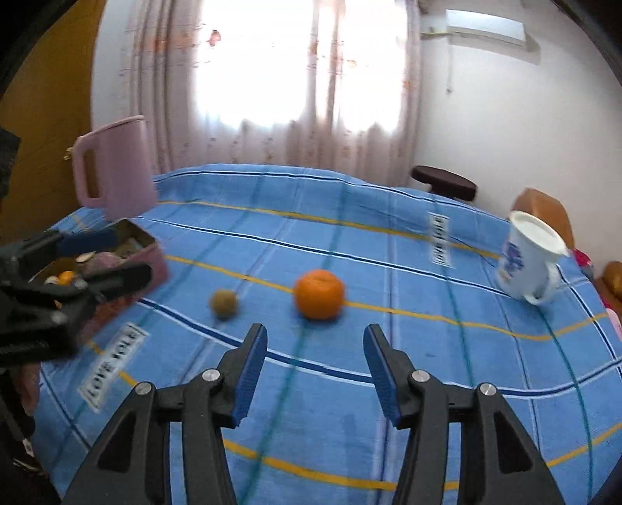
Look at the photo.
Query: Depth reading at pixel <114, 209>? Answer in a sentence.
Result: That's 0.36 metres.
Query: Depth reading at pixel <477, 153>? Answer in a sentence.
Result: That's 1.67 metres.
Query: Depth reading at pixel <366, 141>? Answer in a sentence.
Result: That's 1.69 metres.
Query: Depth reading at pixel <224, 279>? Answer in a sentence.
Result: That's 0.25 metres.
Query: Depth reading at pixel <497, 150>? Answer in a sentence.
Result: That's 1.51 metres.
